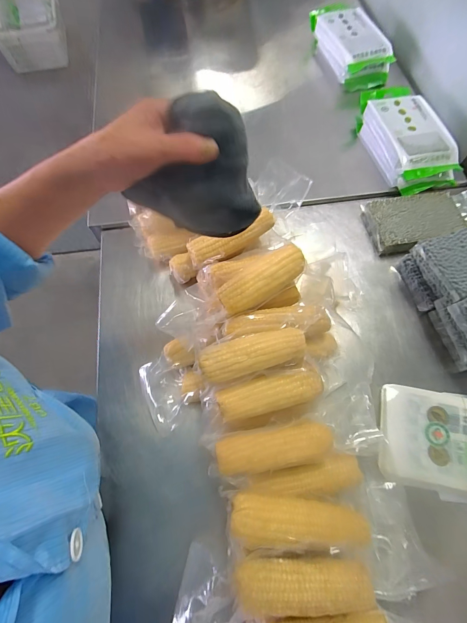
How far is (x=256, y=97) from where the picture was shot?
79.8 centimetres

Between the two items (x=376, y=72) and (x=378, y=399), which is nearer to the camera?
(x=378, y=399)

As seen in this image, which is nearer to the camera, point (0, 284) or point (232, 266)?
point (0, 284)

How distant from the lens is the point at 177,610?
0.374m

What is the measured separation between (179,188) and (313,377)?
0.288 m

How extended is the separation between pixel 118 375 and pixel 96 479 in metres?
0.252

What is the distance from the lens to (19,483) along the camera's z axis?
20.1 centimetres

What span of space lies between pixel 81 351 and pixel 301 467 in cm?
142.2

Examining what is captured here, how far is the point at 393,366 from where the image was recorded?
1.649ft

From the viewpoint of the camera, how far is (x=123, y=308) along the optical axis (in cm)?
54.4

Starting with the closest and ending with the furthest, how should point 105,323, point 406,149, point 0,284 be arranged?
1. point 0,284
2. point 105,323
3. point 406,149

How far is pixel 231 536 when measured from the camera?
333mm

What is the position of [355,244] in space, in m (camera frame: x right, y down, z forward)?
(0.243, -0.133, 0.596)

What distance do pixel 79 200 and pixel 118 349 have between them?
279 mm

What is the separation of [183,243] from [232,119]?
0.301 metres

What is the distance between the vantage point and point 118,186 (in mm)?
312

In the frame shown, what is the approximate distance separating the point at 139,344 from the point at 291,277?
282mm

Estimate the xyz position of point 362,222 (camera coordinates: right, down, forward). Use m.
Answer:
(0.264, -0.182, 0.617)

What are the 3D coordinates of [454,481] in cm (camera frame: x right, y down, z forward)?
(30.9, 23.7, 41.4)

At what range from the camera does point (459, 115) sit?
0.760 metres

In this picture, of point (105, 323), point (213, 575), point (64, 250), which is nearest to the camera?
point (213, 575)

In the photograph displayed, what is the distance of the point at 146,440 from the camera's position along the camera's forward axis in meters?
0.457
